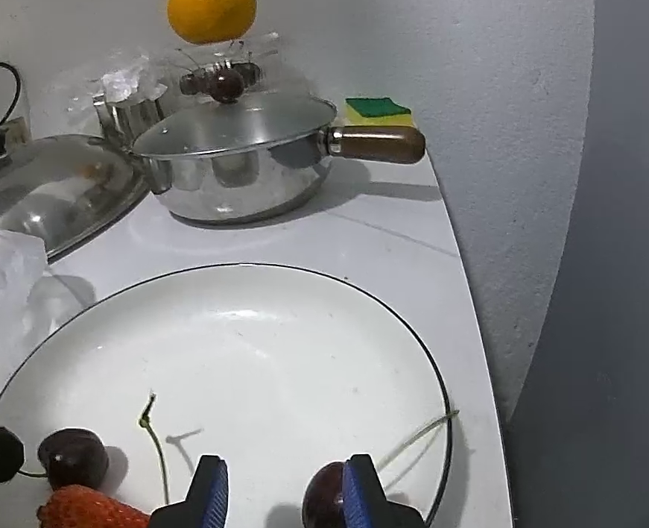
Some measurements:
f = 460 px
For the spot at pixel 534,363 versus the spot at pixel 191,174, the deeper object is the spot at pixel 534,363.
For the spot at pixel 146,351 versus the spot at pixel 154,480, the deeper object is the spot at pixel 146,351.
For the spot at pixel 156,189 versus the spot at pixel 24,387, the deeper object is the spot at pixel 156,189.
